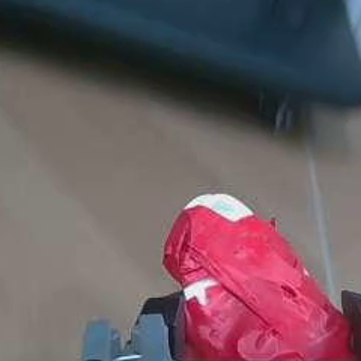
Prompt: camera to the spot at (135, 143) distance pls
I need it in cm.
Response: The spot at (135, 143) sits about 52.6 centimeters away.

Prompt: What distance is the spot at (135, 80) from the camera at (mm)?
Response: 626 millimeters, roughly.

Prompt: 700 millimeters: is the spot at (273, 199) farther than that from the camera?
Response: No

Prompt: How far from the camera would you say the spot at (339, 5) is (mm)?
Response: The depth is 759 millimeters.

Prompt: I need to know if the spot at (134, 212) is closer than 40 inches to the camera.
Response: Yes

